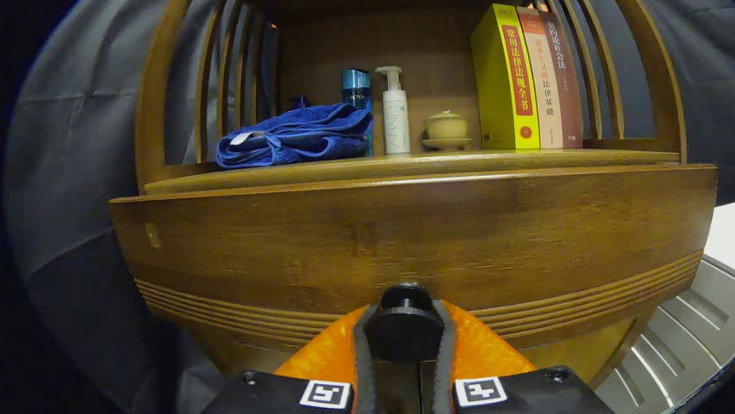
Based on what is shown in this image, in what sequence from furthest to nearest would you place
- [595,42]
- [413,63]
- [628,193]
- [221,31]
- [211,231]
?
[413,63] → [221,31] → [595,42] → [211,231] → [628,193]

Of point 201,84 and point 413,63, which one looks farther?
point 413,63

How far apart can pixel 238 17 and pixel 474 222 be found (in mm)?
561

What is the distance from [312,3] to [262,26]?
0.122 m

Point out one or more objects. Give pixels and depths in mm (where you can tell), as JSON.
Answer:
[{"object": "drawer", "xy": [416, 242], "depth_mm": 130}, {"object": "bottle", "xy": [395, 112], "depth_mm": 486}, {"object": "knob", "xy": [404, 311]}]

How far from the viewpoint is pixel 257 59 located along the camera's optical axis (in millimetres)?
460

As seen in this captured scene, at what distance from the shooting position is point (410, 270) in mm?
134

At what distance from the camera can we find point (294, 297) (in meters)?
0.151

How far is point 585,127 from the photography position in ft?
1.053

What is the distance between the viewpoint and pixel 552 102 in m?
0.317

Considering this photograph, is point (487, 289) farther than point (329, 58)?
No

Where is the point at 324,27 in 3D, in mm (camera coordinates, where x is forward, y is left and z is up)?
(517, 118, 470)

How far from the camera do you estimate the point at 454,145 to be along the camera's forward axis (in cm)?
45.4

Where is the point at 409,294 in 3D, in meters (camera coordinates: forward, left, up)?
(0.129, -0.019, -0.049)

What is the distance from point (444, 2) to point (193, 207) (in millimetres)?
640

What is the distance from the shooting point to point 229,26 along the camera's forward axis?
0.350 meters

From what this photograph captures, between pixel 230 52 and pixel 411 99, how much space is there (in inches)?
14.35

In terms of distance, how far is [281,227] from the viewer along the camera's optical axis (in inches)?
5.49
